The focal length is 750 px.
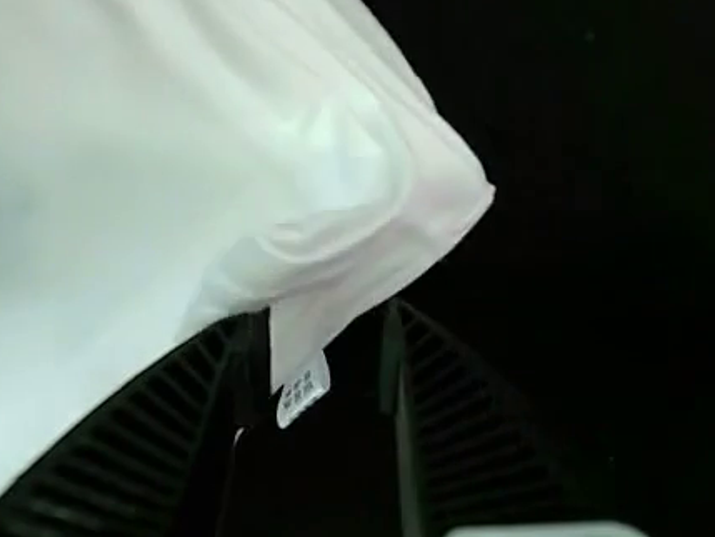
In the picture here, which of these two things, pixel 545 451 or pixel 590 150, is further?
pixel 590 150

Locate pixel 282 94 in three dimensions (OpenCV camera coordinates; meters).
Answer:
(-0.015, -0.034, 0.147)

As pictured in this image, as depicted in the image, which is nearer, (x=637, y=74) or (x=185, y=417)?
(x=185, y=417)

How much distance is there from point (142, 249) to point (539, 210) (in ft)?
0.312

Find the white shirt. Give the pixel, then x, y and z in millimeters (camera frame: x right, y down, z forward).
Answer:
(65, 137), at (-64, -29, 165)

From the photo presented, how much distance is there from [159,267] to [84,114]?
37mm

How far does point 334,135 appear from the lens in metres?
0.143

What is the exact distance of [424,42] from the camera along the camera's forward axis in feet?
0.585

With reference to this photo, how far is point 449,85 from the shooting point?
0.180 meters

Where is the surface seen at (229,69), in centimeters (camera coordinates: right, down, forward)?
(-2.6, -4.0, 15.0)

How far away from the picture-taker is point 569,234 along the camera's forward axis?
18.7 cm

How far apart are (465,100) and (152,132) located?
0.074 metres

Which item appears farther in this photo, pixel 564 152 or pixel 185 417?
pixel 564 152

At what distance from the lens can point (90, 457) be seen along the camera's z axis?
0.092 m

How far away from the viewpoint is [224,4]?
0.149 m

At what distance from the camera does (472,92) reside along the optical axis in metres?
0.180

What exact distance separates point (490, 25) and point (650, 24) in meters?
0.037

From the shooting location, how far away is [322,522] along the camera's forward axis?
0.689 feet
